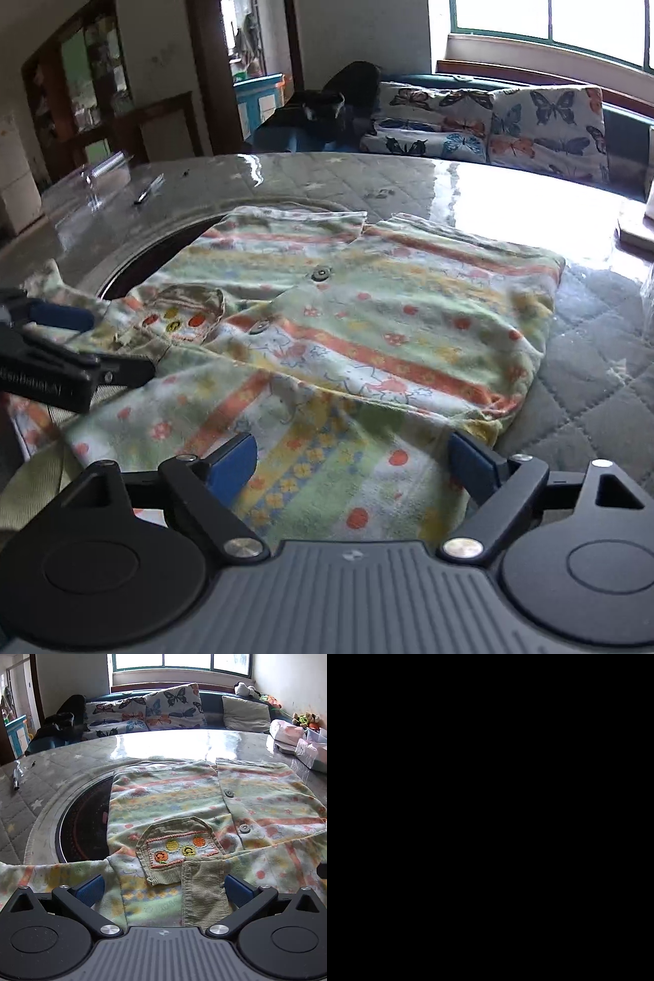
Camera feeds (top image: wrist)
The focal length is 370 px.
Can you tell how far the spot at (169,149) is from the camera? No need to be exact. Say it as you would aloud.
two hundred sixty-four centimetres

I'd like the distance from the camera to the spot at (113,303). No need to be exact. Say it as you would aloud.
twenty-eight centimetres

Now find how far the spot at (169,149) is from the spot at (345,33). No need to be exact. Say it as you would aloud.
one hundred seventy-two centimetres

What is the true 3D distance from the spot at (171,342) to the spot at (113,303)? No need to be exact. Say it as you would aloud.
ten centimetres

